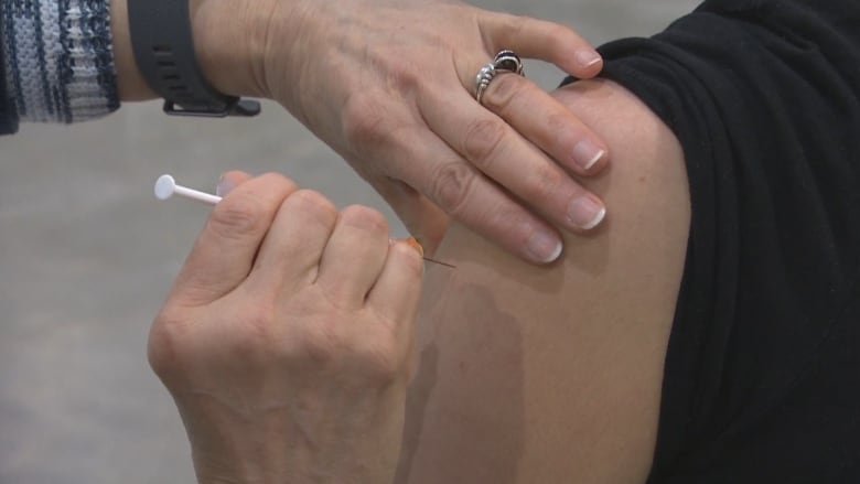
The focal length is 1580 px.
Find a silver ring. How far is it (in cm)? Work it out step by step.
Position in the image: (495, 68)
Opposite edges: (474, 87), (517, 55)
Apparent span = √((517 - 474)² + (87 - 55)²) = 54 px
Real span ≈ 2.0 cm
Distance = focal length · real span / apparent span = 1580 · 2.0 / 54 = 58.5 cm
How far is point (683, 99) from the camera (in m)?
0.544
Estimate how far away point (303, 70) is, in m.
0.662
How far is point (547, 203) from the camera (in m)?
0.547
